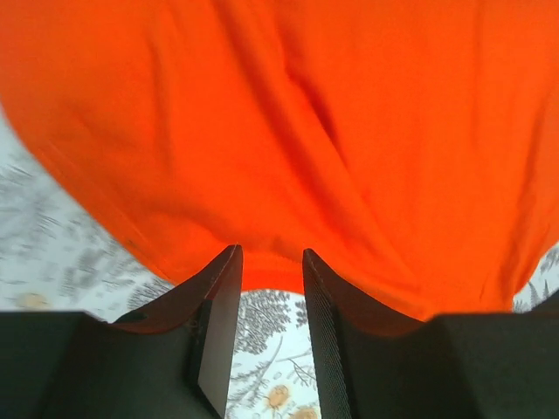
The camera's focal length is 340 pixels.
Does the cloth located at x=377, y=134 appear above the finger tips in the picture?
Yes.

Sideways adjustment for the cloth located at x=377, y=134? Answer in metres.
Taken left-right from the claw, the cloth located at x=377, y=134 is located 0.079m right.

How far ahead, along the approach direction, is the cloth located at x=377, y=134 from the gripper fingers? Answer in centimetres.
Only counting the approach direction, the cloth located at x=377, y=134 is forward of the fingertip plane by 12.6cm.

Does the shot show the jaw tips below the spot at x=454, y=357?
No.

